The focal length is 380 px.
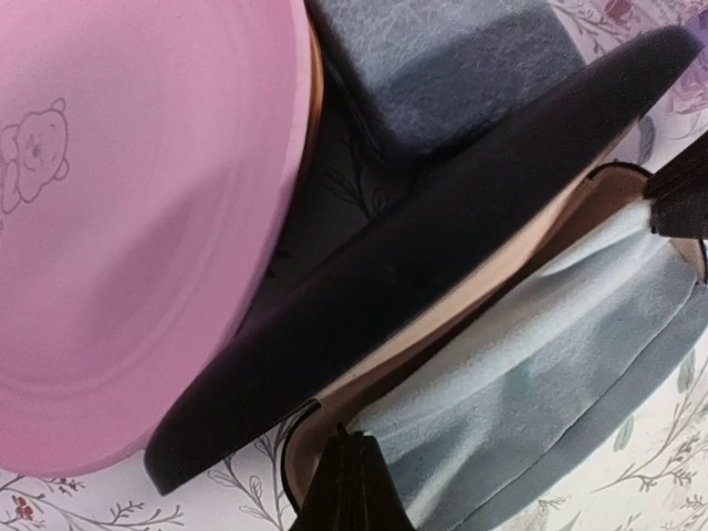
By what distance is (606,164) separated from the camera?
10.4 cm

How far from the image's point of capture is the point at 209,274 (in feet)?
0.29

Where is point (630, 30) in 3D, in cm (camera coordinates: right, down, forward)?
(12.9, -10.6, 11.8)

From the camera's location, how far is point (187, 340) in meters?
0.08

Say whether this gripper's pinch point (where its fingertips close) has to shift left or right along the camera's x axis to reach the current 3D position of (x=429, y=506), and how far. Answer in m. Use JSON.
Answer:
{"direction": "right", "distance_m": 0.023}

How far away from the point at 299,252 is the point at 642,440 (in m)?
0.17

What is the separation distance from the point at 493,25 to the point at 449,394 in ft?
0.32

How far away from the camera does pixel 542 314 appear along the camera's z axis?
3.61 inches

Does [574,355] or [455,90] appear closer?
[455,90]

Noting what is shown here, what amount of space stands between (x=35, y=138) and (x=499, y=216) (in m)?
0.14

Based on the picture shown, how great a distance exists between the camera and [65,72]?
92mm

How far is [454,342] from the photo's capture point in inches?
3.69

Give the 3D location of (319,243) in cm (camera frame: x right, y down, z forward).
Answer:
(-1.0, -0.5, 11.4)

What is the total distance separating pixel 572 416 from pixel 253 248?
4.06 inches

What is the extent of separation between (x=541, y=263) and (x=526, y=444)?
0.179 ft

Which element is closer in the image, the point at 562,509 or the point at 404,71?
the point at 404,71

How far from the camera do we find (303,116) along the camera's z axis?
0.07 metres

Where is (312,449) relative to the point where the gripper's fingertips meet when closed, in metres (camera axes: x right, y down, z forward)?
(-0.011, 0.002, 0.004)

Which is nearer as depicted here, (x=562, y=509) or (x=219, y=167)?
(x=219, y=167)

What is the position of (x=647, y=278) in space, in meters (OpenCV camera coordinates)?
(0.093, 0.006, 0.093)

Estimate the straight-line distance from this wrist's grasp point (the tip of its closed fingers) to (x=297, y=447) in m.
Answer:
0.02

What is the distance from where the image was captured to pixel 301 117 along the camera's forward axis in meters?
0.07

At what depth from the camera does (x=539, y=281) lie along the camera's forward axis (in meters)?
0.10

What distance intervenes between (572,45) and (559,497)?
6.48 inches

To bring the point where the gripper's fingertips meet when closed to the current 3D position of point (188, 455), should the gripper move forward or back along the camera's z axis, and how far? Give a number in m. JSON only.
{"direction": "back", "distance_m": 0.048}
